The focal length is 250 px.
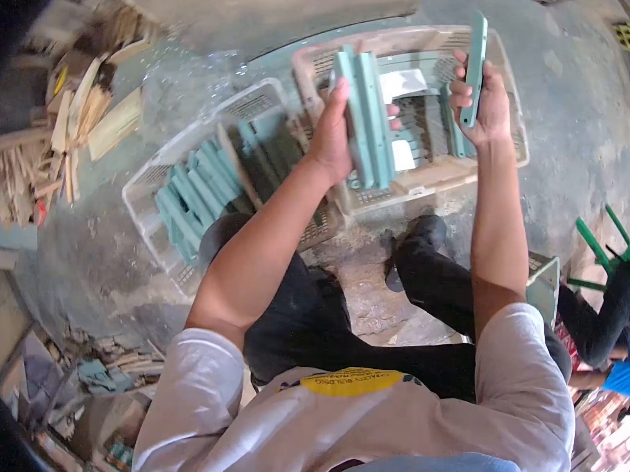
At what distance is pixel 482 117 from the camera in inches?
10.16

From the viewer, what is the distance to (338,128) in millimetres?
278

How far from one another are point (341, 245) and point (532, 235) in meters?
0.71

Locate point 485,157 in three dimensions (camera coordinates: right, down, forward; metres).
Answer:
(0.240, -0.116, 0.278)

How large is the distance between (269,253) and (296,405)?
0.18m

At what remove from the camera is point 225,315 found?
27.0 cm

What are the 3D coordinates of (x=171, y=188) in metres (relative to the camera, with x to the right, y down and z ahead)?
(-0.358, -0.117, 0.526)

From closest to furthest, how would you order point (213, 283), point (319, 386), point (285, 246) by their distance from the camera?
point (319, 386) → point (213, 283) → point (285, 246)

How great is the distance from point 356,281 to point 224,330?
0.52 meters

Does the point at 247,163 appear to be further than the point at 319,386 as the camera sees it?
Yes

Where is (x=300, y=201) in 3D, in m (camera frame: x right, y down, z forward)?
(-0.018, -0.043, 0.309)

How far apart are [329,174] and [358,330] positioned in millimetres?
653

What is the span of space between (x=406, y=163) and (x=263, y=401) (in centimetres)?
54.0

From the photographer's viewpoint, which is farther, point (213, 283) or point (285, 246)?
point (285, 246)

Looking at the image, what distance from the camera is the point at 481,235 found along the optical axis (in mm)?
294

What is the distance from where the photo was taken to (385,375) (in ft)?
0.80

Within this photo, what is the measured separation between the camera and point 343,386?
226mm

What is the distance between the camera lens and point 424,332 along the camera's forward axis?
2.738 ft

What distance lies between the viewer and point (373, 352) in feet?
1.39

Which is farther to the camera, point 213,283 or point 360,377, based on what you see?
point 213,283

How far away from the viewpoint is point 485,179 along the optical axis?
0.928 ft

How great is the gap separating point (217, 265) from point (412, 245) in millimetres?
477

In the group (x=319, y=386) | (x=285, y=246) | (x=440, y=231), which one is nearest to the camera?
(x=319, y=386)
